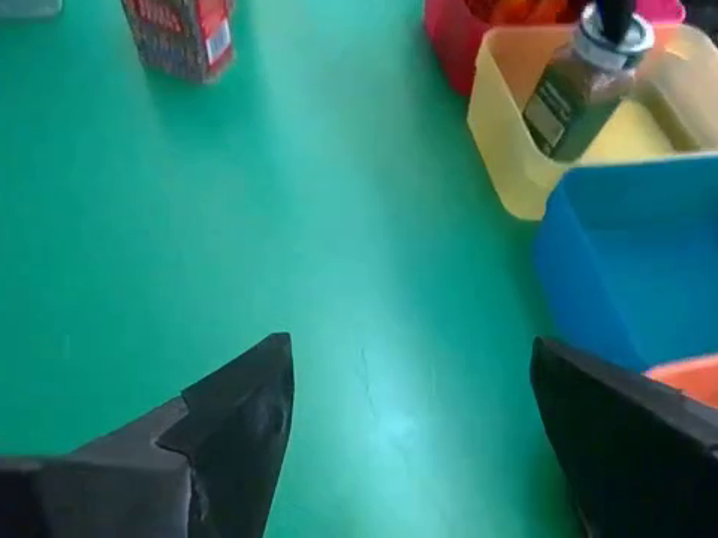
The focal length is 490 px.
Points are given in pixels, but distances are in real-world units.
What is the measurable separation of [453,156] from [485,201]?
4.5 centimetres

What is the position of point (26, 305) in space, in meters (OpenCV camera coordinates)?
(-0.186, 0.021, 0.274)

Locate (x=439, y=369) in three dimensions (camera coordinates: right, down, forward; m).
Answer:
(0.046, 0.058, 0.279)

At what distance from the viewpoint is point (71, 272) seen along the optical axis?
0.940ft

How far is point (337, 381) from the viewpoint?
0.885 ft

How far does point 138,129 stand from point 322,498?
274mm

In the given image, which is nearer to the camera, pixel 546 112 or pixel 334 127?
pixel 546 112

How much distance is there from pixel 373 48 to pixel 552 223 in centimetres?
23.3

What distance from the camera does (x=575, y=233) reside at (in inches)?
10.19

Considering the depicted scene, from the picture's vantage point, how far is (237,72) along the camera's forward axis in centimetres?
38.3

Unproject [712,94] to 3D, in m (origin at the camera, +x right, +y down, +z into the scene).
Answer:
(0.266, -0.131, 0.354)

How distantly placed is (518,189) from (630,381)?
0.834ft

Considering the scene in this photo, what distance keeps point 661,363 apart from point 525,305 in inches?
3.53

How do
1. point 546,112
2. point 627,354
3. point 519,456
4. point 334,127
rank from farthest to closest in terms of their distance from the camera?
point 334,127 → point 546,112 → point 519,456 → point 627,354

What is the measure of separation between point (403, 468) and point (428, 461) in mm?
14

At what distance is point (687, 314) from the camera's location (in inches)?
12.31

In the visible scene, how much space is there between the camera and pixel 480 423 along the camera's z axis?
26.5 centimetres

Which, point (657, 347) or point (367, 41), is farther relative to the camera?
point (367, 41)

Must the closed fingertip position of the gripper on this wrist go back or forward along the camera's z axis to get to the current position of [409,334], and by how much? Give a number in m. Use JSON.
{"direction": "forward", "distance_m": 0.179}

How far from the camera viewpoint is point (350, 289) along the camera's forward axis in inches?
11.78

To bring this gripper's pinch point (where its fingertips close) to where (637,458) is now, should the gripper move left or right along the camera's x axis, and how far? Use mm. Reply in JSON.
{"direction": "right", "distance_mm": 27}

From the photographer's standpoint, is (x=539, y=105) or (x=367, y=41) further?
(x=367, y=41)

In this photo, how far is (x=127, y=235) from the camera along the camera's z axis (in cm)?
30.2

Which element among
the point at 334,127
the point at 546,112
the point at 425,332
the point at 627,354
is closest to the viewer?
the point at 627,354

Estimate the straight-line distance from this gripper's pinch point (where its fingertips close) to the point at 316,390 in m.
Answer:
0.169

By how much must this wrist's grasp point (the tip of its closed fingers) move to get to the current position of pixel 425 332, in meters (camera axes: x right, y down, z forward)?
(0.026, 0.019, 0.180)

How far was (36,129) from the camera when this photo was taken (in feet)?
1.101
